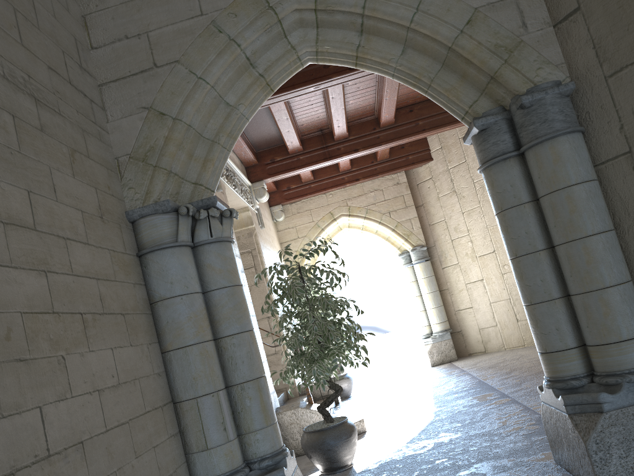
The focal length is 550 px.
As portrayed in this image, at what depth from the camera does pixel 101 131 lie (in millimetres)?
2543

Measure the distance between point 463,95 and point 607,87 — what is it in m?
0.62

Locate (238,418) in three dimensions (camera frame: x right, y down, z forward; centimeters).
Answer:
(-37, 73, 258)

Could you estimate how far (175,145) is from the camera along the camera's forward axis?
2.61 metres

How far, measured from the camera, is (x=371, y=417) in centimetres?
541

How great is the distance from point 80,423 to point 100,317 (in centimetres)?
44

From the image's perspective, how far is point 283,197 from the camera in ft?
27.4

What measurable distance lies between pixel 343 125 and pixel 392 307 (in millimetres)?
4525

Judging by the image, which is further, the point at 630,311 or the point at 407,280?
the point at 407,280

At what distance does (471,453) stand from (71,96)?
9.57ft

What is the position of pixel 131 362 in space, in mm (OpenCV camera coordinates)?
(-741, 394, 2191)

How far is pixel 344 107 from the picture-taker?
584 cm

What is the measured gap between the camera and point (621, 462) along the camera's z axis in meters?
2.27

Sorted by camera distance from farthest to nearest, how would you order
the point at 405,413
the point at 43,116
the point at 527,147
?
the point at 405,413 → the point at 527,147 → the point at 43,116

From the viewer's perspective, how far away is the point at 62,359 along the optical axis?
172 cm

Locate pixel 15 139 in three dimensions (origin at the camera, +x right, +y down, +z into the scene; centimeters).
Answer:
(-99, -40, 179)

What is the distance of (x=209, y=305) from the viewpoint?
2.65 metres

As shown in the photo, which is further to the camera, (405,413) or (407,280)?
(407,280)

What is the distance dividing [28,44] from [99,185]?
1.94ft

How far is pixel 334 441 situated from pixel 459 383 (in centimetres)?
274

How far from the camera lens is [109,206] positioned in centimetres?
240

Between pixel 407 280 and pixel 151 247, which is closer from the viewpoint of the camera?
pixel 151 247

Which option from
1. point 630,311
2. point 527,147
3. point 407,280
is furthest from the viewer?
point 407,280
